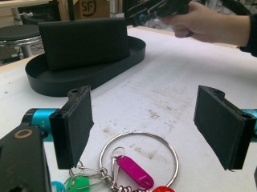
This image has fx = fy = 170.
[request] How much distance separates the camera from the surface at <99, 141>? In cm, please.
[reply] 22
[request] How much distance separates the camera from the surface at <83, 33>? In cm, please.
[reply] 38
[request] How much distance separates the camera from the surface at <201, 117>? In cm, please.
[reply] 10
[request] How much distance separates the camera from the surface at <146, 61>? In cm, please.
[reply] 43
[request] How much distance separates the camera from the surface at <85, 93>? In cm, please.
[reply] 9
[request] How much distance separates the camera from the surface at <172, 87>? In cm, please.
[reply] 33
